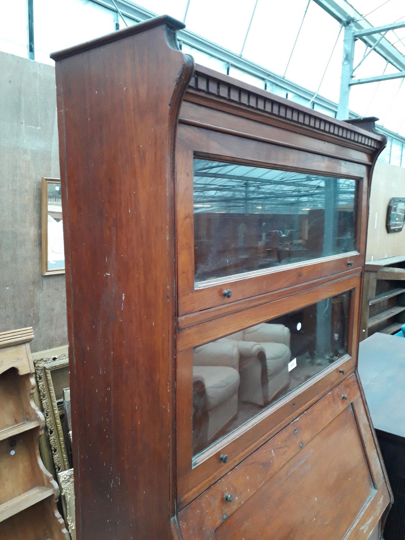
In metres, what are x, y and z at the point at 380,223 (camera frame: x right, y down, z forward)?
(2.54, -0.66, 5.86)

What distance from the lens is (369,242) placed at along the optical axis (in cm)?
560

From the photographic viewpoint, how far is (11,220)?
211 centimetres

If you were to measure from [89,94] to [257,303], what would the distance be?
23.5 inches

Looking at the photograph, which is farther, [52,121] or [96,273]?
[52,121]

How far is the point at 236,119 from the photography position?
2.85 feet

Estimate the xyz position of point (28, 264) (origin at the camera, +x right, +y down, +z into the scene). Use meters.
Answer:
(-0.93, -0.03, 2.19)

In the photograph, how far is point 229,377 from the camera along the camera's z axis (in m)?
1.02

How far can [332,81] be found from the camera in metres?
6.66

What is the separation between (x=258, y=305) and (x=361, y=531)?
98 cm

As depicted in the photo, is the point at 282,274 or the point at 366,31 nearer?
the point at 282,274

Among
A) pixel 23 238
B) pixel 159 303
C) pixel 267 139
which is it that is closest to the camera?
pixel 159 303

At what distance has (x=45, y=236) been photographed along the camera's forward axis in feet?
7.29

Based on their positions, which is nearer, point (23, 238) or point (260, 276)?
point (260, 276)

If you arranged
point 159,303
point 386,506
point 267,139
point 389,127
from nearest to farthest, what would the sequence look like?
point 159,303 → point 267,139 → point 386,506 → point 389,127

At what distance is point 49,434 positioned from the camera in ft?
7.22

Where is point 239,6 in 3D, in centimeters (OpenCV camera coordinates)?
(41, -291, 454)

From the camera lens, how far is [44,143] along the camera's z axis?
2.20m

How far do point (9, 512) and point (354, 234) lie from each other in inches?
72.0

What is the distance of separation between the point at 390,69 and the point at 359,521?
9.15 metres

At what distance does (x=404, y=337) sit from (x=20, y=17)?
3268 millimetres

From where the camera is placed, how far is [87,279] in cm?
92

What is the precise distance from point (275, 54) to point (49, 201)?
14.1 feet
